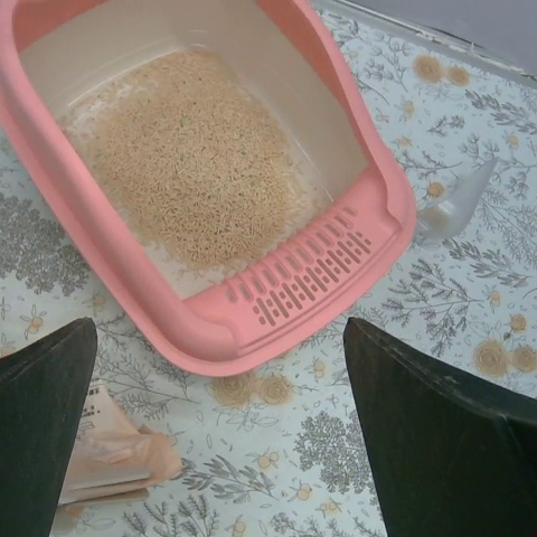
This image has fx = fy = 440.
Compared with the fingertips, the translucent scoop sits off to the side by 8.8 in to the right.
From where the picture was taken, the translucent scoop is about 17.4 in away.
